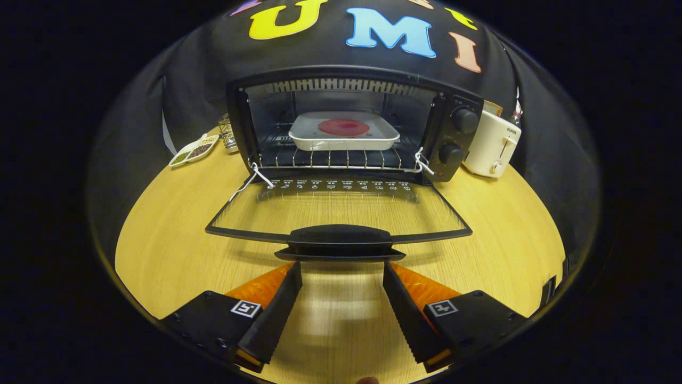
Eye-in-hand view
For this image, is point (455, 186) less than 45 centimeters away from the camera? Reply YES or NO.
YES
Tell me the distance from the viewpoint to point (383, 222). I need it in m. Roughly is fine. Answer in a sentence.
In camera coordinates, point (383, 222) has a depth of 0.20 meters.
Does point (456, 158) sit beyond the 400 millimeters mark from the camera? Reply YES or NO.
NO
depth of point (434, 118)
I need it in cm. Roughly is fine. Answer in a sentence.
The distance between the lens and point (434, 118) is 18 centimeters.
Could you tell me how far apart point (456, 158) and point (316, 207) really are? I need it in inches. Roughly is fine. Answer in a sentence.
A straight line from point (456, 158) to point (316, 207) would be 9 inches long.
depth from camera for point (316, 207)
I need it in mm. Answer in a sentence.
The camera is separated from point (316, 207) by 211 millimeters.
